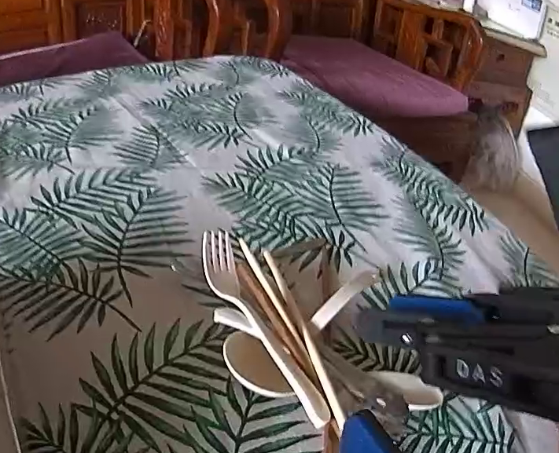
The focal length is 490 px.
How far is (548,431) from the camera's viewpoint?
11.57 inches

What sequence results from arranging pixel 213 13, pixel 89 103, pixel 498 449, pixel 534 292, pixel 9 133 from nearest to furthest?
pixel 534 292, pixel 498 449, pixel 9 133, pixel 89 103, pixel 213 13

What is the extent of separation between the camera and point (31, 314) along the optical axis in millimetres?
288

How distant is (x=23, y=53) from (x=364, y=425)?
1.260 meters

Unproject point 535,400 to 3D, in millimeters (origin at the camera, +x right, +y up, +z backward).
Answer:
(96, -57, -149)

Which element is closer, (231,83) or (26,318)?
(26,318)

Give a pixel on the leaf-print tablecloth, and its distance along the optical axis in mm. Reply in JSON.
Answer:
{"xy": [163, 162], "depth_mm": 480}

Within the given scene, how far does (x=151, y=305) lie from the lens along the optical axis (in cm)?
31.9

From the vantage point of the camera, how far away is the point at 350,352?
32.1 cm

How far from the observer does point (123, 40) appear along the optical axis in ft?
3.832

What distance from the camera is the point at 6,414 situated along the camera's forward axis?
0.225 meters

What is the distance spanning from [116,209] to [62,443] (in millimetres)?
225

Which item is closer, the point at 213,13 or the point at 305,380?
the point at 305,380

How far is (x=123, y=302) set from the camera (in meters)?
0.315

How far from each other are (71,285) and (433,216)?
0.360 metres

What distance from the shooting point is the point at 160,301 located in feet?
1.058

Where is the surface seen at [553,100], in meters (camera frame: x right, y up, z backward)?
(1.063, 0.493, -1.590)

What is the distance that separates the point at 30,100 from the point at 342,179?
1.356ft
